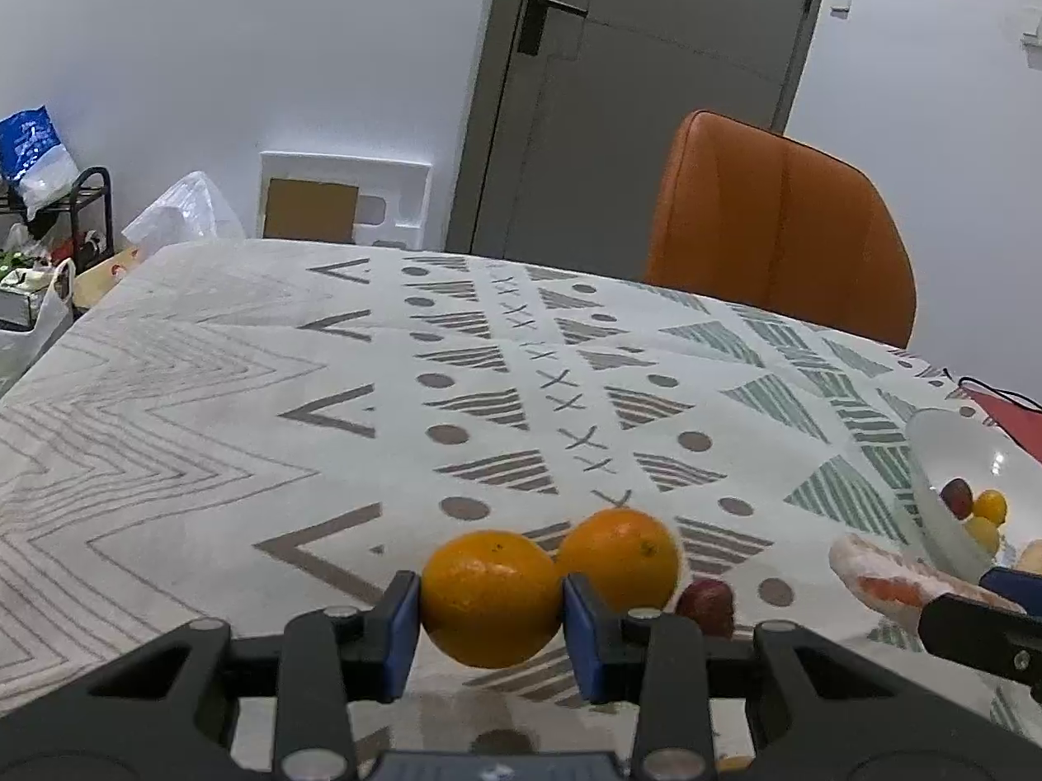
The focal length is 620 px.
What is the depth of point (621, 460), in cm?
27.1
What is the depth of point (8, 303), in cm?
111.6
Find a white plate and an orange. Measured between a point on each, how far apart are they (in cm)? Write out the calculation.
White plate: at (948, 446), depth: about 31.9 cm
Orange: at (490, 591), depth: about 13.5 cm
Gap across the image: about 29.6 cm
Depth gap = 31.9 - 13.5 = 18.4 cm
Straight-line distance = sqrt(gap across the image^2 + depth gap^2) = sqrt(29.6^2 + 18.4^2) = 34.9 cm
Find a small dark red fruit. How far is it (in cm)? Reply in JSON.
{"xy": [709, 603], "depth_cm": 19.2}
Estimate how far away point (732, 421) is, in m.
0.318
